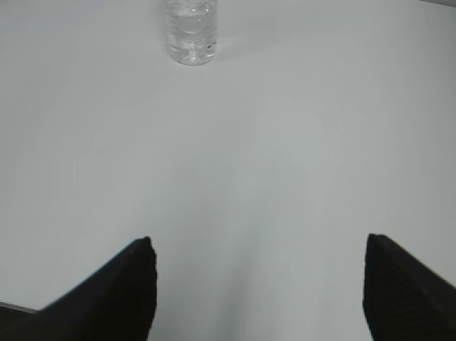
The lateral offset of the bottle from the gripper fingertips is 6.8 cm left.
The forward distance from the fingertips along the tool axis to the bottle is 38.3 cm.
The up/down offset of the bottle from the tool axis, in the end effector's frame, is 5.1 cm up.
